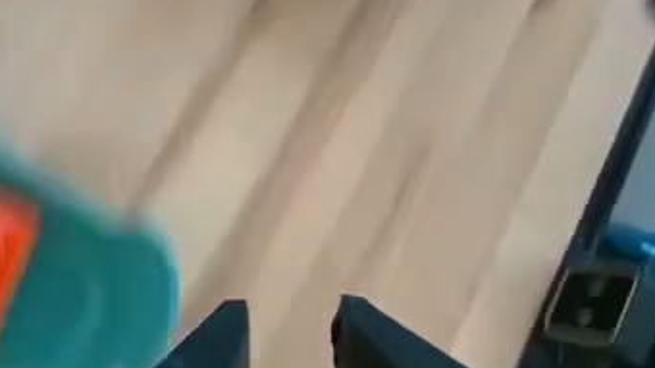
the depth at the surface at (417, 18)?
roughly 0.366 m
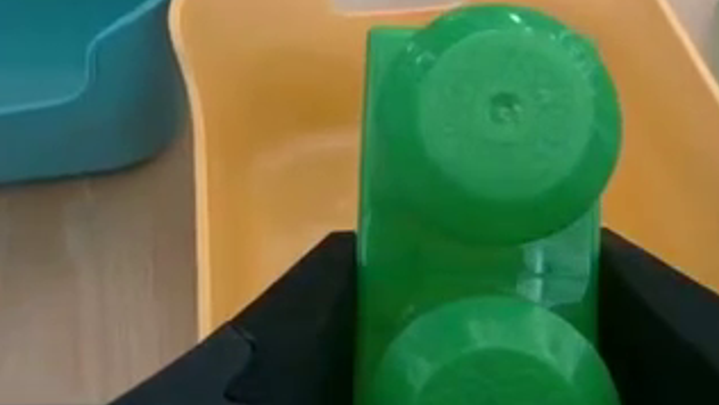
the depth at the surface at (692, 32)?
roughly 0.309 m
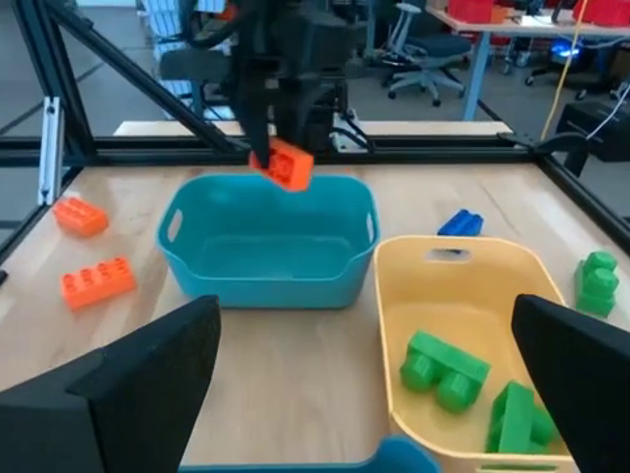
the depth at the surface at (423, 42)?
roughly 3.306 m
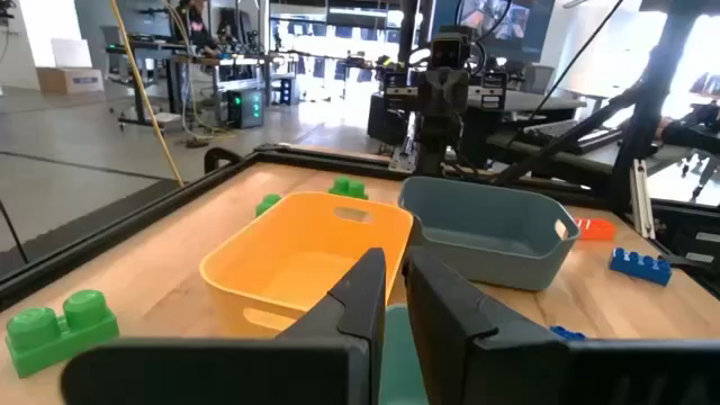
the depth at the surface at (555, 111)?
roughly 1.137 m
